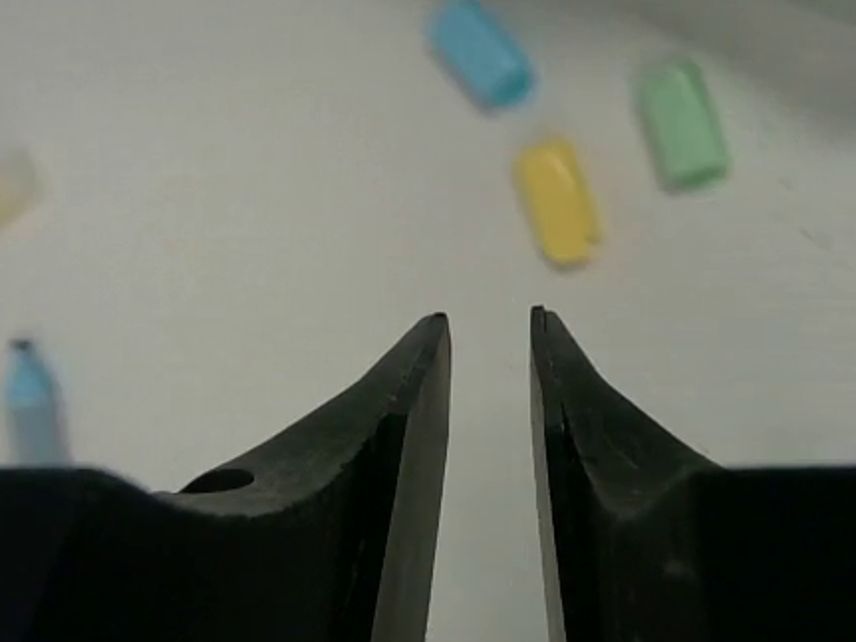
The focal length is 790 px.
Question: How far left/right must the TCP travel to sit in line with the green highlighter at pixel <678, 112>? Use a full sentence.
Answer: Taken left-right from the claw, the green highlighter at pixel <678, 112> is located 67 millimetres to the right.

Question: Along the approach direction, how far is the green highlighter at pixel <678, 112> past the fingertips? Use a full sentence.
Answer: The forward distance from the fingertips along the tool axis to the green highlighter at pixel <678, 112> is 143 millimetres.

